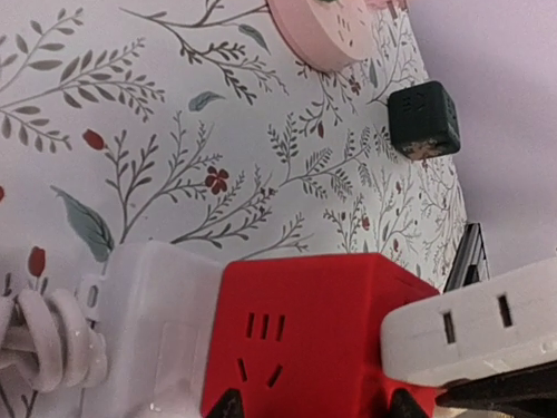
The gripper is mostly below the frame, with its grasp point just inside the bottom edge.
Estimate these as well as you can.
How much farther forward along the tool axis is the white plastic power strip @ column 147, row 361 than the fingertips?
0.010 metres.
fingers to the red cube-shaped plug @ column 296, row 356 how far
0.016 metres.
You're trying to reach the white plastic power strip @ column 147, row 361. Move left or right?
[1] left
[2] right
[1]
